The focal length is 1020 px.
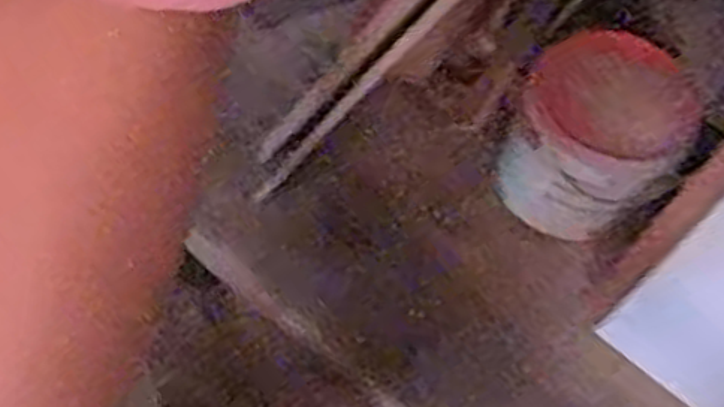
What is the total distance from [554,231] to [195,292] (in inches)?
17.25

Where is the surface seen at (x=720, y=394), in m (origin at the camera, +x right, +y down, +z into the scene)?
(0.382, 0.204, 1.217)

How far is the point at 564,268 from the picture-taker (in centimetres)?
129.5

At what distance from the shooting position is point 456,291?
1.31 m

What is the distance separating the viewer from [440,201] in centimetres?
133.9

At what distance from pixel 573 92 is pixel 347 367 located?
0.43 m

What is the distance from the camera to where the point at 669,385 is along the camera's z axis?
4.091 ft

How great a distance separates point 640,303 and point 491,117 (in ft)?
0.94

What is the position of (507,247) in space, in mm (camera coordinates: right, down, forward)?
(176, 53, 1321)

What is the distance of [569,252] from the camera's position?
129.7 centimetres

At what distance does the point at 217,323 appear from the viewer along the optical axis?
1.26m

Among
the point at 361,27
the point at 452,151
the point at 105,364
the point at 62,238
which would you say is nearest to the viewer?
the point at 361,27

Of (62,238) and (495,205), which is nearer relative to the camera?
(62,238)

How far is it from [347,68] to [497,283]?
488 mm

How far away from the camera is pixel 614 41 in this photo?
4.205ft

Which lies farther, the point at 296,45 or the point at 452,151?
the point at 452,151

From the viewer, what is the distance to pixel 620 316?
1252 mm

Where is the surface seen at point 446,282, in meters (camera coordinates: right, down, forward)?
(0.101, 0.096, 1.316)

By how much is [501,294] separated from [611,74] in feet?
0.96

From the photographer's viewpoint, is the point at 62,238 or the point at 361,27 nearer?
the point at 361,27

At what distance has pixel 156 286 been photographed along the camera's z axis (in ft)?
4.19

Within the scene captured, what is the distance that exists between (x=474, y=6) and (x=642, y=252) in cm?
37.0

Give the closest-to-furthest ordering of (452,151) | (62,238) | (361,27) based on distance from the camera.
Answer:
(361,27) < (62,238) < (452,151)
